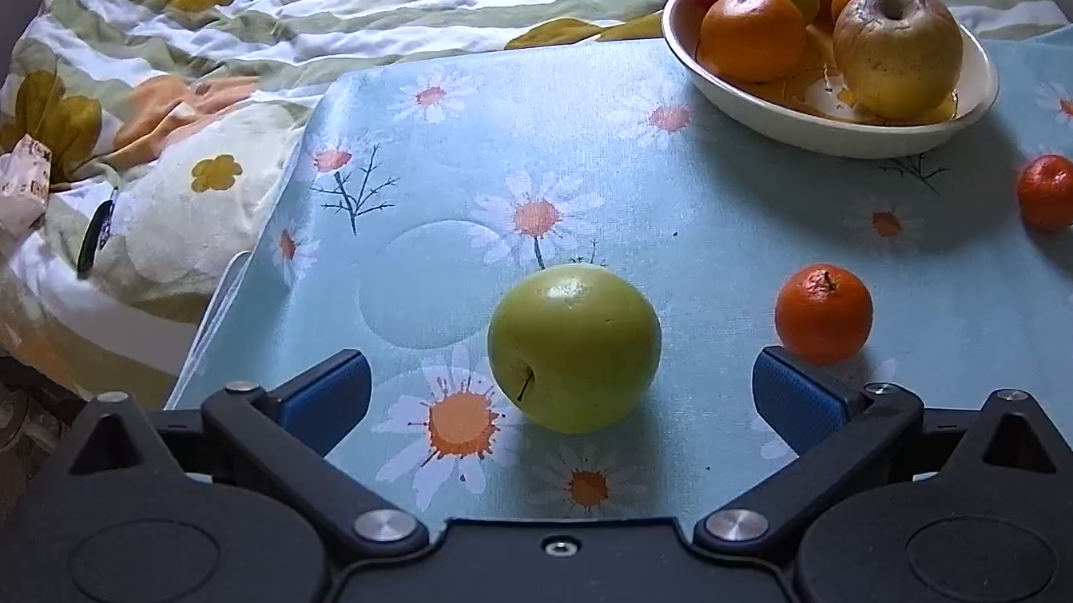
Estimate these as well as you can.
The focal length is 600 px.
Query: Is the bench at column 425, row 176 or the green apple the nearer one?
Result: The green apple.
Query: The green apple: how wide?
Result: 5.2 centimetres.
